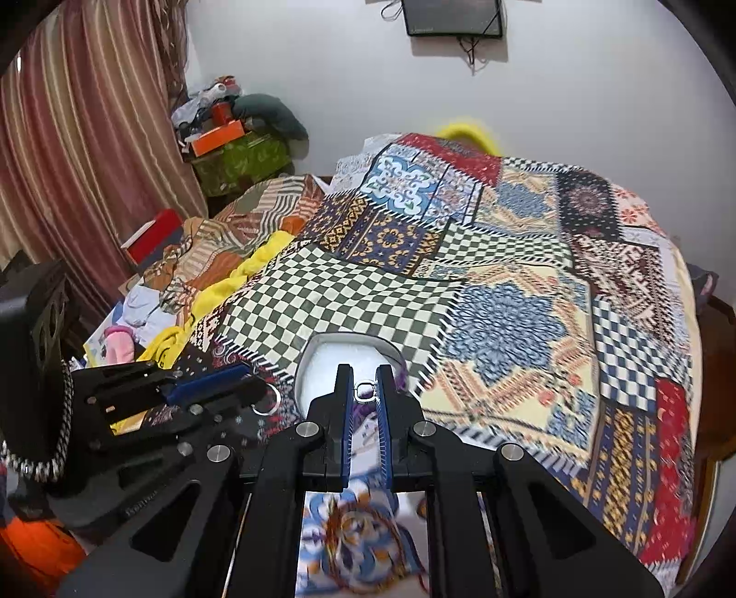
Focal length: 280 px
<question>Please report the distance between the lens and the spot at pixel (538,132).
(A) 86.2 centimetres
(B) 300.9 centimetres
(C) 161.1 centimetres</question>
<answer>(A)</answer>
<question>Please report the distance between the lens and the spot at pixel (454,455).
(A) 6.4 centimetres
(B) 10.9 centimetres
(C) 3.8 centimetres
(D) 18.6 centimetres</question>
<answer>(A)</answer>
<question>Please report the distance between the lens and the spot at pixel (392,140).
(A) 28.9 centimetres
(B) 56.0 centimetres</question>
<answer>(B)</answer>
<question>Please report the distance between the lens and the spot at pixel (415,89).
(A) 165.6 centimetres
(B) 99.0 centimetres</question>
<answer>(B)</answer>
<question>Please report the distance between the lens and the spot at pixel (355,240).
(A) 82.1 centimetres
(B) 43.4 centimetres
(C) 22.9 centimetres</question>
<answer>(B)</answer>
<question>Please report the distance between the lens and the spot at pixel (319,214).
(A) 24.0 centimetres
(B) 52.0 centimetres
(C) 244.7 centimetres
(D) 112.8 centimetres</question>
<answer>(B)</answer>
